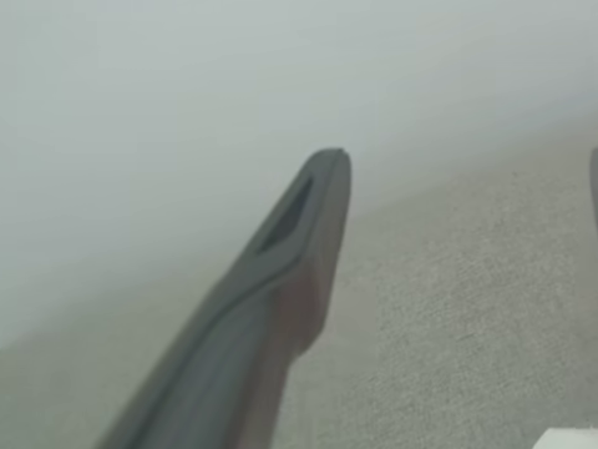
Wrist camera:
[INFO] camera-to-point at (228, 353) distance: 7.7 cm.
[INFO] the point at (189, 260) z distance from camera: 67.7 cm.
[INFO] camera depth of the point at (528, 38): 52.2 cm.
[INFO] the point at (109, 152) distance from lens: 60.2 cm.
[INFO] sensor-to-point at (11, 110) distance: 57.8 cm.
[INFO] distance from the point at (426, 111) to the point at (528, 38): 12.1 cm.
